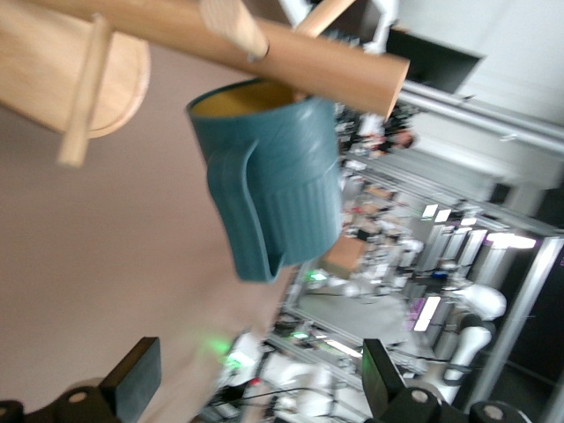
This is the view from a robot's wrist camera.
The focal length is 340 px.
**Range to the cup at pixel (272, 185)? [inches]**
6.9 inches.

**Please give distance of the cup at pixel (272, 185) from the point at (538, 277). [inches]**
74.0 inches.

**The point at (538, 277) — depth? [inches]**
62.6 inches.

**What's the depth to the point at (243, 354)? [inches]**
52.3 inches.

